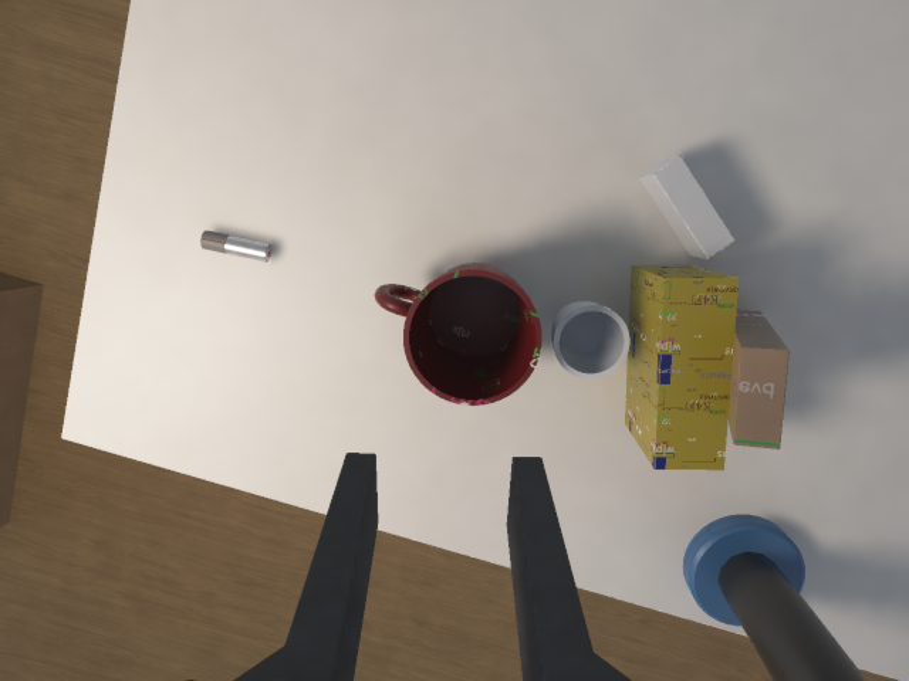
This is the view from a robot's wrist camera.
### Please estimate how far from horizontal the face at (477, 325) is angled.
0 degrees

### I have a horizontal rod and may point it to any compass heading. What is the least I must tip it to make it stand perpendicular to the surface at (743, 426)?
72 degrees

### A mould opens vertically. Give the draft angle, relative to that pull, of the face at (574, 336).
90 degrees

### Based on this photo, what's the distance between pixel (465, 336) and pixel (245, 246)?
7 inches

